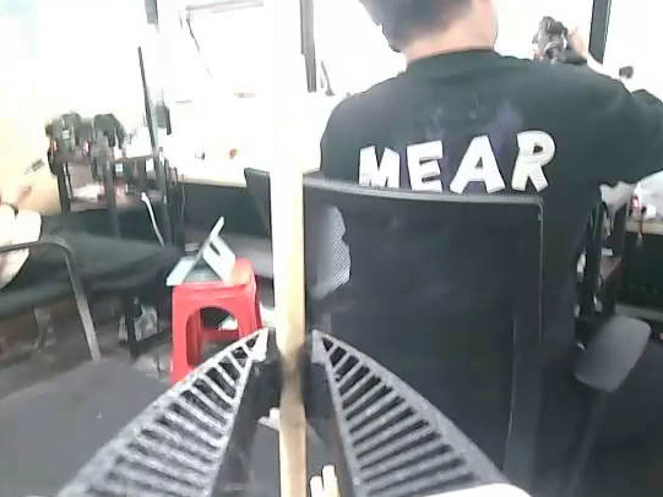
Query: What's the camera's distance to the point at (661, 240)? In meters, please.
Result: About 1.33 m.
Query: Estimate the distance between the camera and the point at (467, 154). In meters, please.
Result: About 0.69 m.
Query: Which is closer to where the photo was taken from, the point at (490, 276) or the point at (179, 43)?
Result: The point at (490, 276).
Query: In this picture, how far from the camera is the point at (407, 212)? In meters, please.
Result: About 0.68 m.
Query: I want to know how far the point at (213, 92) is from the camera. In meters, please.
Result: About 2.36 m.
Query: What's the depth of the point at (177, 76) in this frame? In meters, please.
Result: About 2.42 m.
